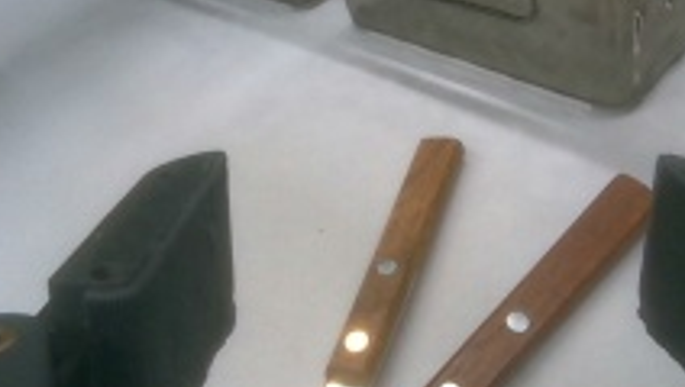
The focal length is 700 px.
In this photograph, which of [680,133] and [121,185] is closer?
[680,133]

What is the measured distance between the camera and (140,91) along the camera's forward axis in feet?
1.151

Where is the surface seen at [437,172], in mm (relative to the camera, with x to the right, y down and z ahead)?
(32, -7, 236)

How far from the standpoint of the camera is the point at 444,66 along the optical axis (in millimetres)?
294

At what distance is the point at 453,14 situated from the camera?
274mm

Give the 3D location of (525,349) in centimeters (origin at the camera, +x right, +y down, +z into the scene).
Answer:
(4.8, 4.1, 18.4)

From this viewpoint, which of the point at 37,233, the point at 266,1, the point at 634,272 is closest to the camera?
the point at 634,272

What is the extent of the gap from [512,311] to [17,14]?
0.407 metres

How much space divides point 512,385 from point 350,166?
0.109m

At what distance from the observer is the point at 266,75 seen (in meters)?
0.329

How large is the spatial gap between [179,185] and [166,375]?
2.4 cm

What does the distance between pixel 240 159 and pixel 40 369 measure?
22.9 cm

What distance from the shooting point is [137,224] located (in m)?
0.080

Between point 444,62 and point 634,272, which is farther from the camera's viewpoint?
point 444,62

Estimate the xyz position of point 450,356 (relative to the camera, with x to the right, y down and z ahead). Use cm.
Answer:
(2.9, 4.3, 18.6)

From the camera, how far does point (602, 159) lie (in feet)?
0.763

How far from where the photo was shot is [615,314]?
0.192 m

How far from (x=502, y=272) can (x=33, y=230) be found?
0.633 feet

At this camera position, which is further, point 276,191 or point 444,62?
point 444,62

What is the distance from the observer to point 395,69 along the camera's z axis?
0.997ft

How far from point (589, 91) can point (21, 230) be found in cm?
23.3

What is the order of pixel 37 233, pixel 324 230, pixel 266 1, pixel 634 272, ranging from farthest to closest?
pixel 266 1
pixel 37 233
pixel 324 230
pixel 634 272

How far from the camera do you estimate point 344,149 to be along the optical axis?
275 millimetres
